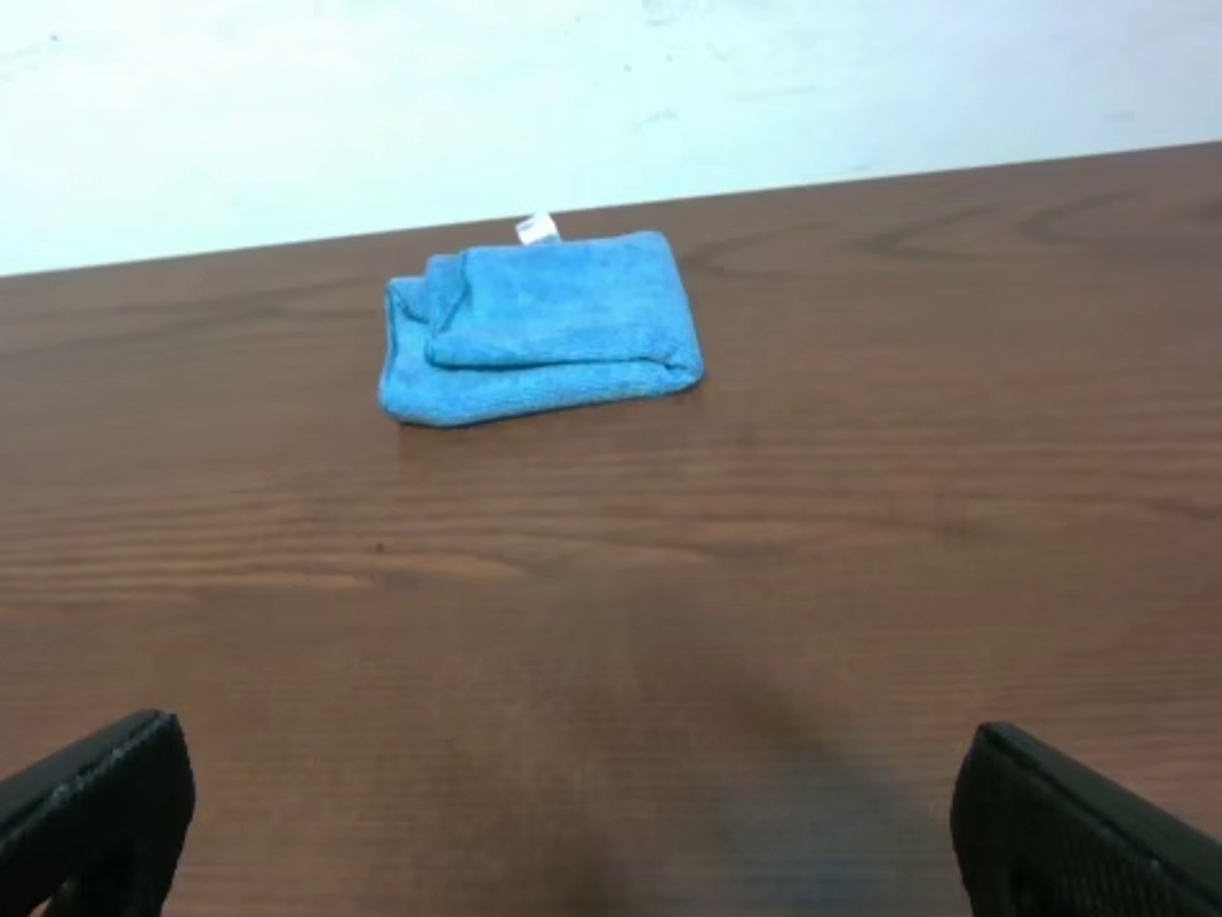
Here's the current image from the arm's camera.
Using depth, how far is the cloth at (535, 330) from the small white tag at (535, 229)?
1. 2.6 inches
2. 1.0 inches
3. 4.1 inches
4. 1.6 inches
3
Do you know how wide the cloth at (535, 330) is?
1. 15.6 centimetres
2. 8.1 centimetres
1
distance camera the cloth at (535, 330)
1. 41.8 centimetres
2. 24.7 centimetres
1
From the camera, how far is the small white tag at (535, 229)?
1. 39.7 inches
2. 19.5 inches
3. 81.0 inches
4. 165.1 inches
2
